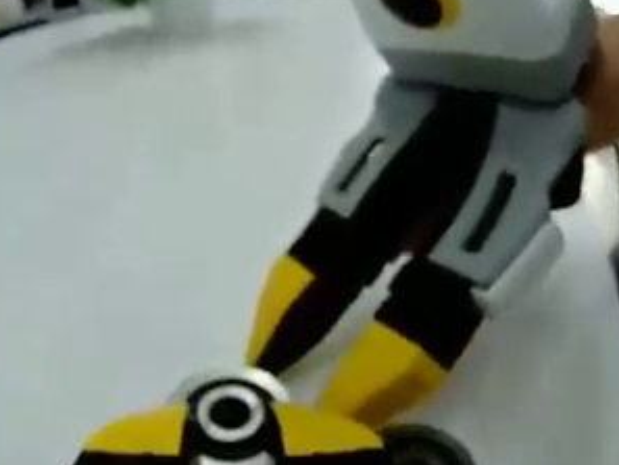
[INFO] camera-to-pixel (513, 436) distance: 14.3 cm
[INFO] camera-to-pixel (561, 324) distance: 19.2 cm
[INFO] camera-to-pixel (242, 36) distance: 70.9 cm
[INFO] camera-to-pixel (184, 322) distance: 17.9 cm
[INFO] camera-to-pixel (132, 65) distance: 53.5 cm
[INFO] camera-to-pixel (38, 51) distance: 65.9 cm
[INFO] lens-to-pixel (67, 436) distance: 12.5 cm
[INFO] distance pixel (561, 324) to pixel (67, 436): 21.8 cm
